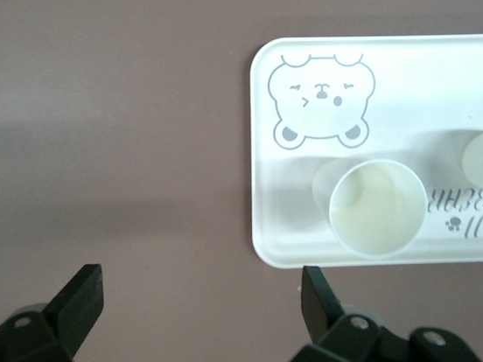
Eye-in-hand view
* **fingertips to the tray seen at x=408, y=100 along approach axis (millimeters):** 173
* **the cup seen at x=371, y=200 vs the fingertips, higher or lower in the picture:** higher
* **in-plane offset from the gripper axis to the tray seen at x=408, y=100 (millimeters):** right: 190, up: 102
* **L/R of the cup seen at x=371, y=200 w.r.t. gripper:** right
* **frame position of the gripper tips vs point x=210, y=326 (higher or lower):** higher
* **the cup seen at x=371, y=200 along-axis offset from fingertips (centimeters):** 17.7
